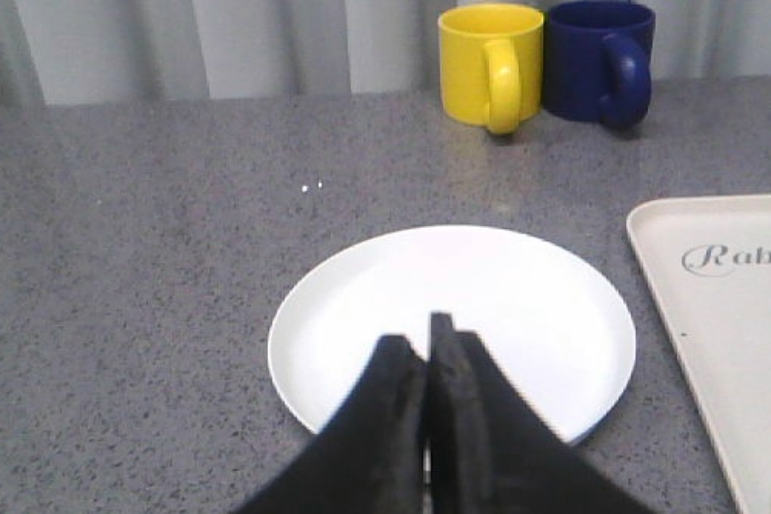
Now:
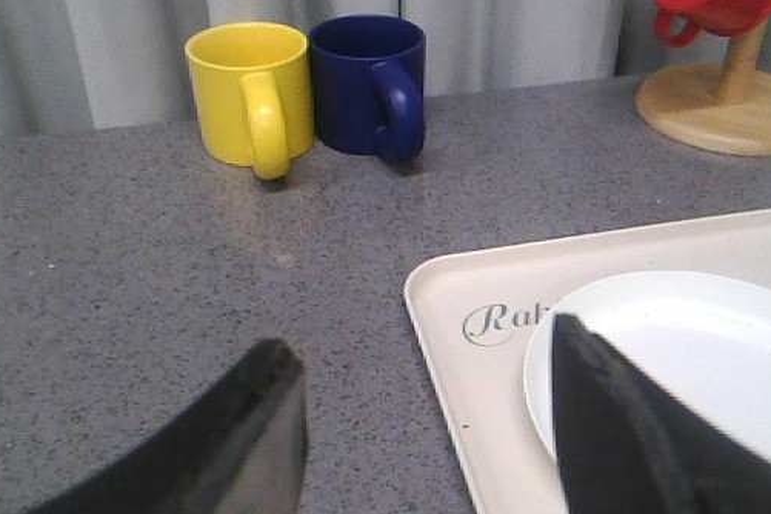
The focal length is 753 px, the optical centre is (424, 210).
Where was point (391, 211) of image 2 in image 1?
[612, 166]
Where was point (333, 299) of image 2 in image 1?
[557, 229]
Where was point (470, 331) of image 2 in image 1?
[689, 263]
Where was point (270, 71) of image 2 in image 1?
[510, 39]
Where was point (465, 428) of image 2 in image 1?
[683, 336]
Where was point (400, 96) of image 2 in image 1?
[630, 63]
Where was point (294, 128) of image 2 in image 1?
[526, 92]
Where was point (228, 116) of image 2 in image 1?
[469, 77]
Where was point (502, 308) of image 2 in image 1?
[723, 248]
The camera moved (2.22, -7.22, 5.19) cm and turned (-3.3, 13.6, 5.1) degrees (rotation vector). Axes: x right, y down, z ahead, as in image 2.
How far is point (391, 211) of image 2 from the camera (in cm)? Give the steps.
Same point in image 1: (612, 166)
Lens distortion: small
With the camera's turn undone = (612, 166) rotated by (3.3, -13.6, -5.1) degrees = (424, 116)
Disparity in y = 116 − 211 = -95 px
Pixels from centre = 116 − 210 = -94 px
Depth = (focal length × move down − pixels from centre × move ahead) / disparity = (753 × (-7.22) − (-94) × 5.19) / (-95) = (-5436.66 − (-487.86)) / (-95) = -4948.8 / (-95) = 52.1 cm
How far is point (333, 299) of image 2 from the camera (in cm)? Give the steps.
Same point in image 1: (557, 229)
Lens distortion: small
With the camera's turn undone = (557, 229) rotated by (3.3, -13.6, -5.1) degrees = (376, 182)
Disparity in y = 182 − 299 = -117 px
Pixels from centre = 182 − 210 = -28 px
Depth = (focal length × move down − pixels from centre × move ahead) / disparity = (753 × (-7.22) − (-28) × 5.19) / (-117) = (-5436.66 − (-145.32)) / (-117) = -5291.34 / (-117) = 45.2 cm
